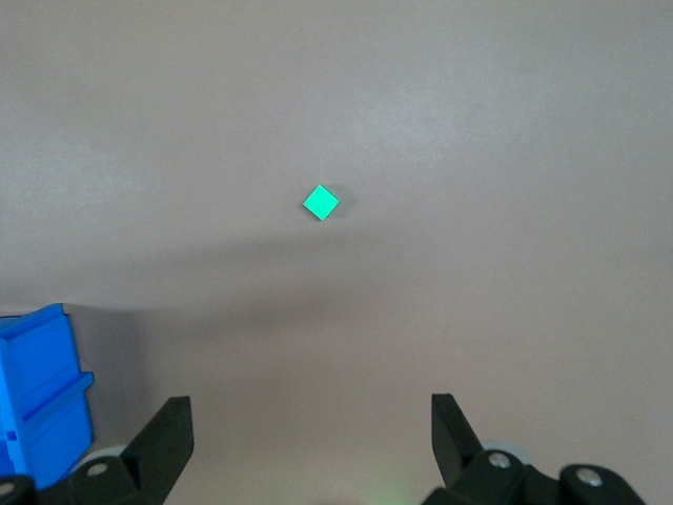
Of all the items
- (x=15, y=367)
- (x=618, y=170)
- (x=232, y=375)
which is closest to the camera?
(x=15, y=367)

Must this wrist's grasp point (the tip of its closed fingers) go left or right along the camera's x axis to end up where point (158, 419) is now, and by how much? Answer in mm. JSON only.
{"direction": "left", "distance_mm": 48}

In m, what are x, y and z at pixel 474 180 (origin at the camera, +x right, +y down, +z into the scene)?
(0.187, -0.102, 0.561)

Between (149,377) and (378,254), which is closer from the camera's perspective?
(378,254)

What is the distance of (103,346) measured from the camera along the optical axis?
0.635 meters

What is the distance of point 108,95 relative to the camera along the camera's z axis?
0.556 m

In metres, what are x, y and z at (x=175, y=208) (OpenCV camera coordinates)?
(-0.236, -0.065, 0.585)

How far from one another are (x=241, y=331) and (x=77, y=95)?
40.5cm

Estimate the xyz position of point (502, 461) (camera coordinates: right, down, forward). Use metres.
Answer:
(0.041, 0.053, 0.102)

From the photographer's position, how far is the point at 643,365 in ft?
1.991

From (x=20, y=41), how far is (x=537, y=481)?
0.738 metres

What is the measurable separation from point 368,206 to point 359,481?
17.75 inches

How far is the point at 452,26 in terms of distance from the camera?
52.1cm

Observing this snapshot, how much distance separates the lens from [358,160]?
56.1 centimetres

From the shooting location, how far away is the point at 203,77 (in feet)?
1.791

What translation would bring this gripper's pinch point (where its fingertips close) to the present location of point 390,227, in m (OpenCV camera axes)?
(0.084, -0.097, 0.415)

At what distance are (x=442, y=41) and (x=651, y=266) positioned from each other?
432mm

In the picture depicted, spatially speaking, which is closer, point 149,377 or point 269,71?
point 269,71

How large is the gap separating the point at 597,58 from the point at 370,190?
1.111 feet

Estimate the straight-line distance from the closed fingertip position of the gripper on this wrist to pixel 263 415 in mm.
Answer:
535

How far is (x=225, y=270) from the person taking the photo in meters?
0.601

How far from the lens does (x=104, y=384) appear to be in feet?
2.126

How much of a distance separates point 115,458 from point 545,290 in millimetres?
597

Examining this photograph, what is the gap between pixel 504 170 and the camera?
0.556m

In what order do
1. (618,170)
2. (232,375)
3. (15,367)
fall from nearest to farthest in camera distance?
(15,367) → (618,170) → (232,375)

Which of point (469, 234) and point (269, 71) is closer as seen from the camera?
point (269, 71)

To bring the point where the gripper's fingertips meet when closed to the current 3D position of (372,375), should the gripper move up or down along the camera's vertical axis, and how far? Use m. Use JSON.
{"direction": "down", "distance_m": 0.126}
